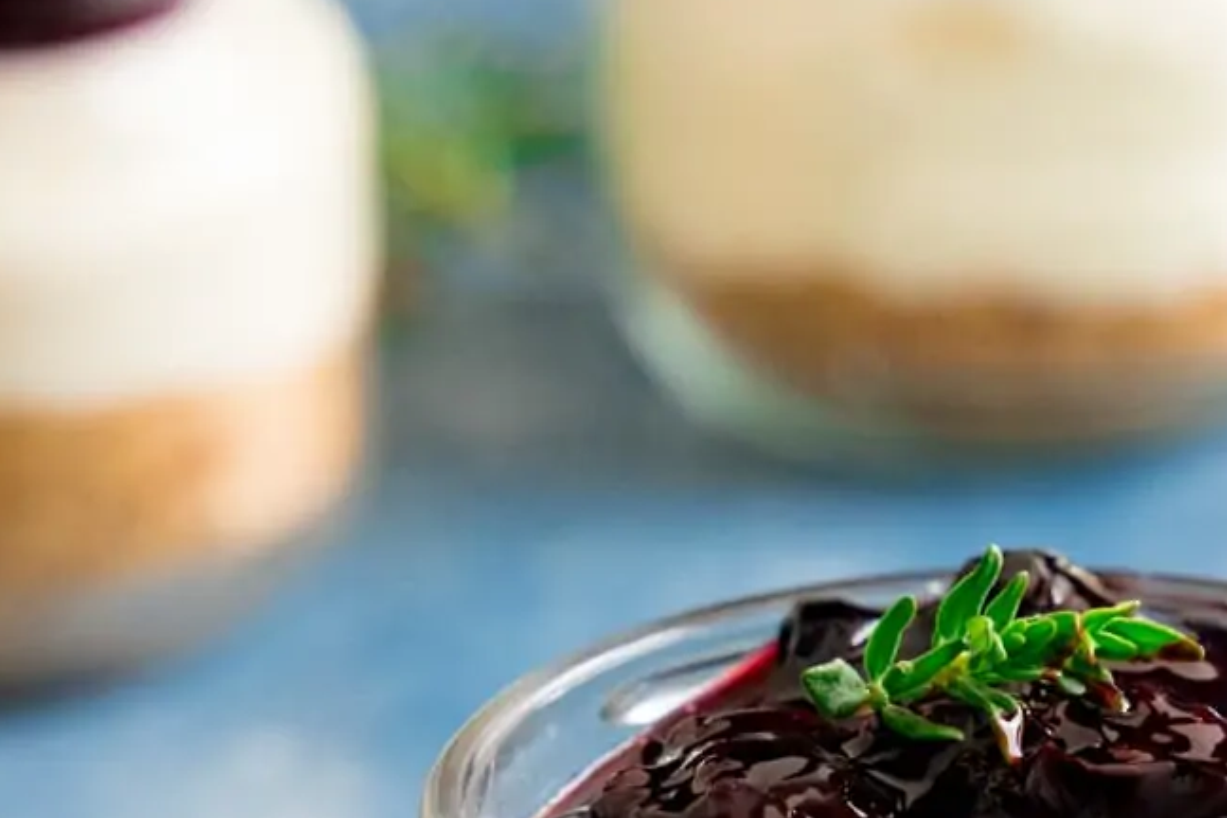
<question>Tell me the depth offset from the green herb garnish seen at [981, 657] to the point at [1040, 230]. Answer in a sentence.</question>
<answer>The distance from the camera to the point at [1040, 230] minus the distance to the green herb garnish seen at [981, 657] comes out to 24.0 cm.</answer>
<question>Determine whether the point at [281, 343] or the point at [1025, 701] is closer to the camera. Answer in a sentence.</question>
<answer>Of the point at [281, 343] and the point at [1025, 701], the lower depth value goes to the point at [1025, 701].</answer>
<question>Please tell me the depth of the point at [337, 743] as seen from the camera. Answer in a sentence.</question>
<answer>Looking through the camera, the point at [337, 743] is about 61.6 cm away.</answer>
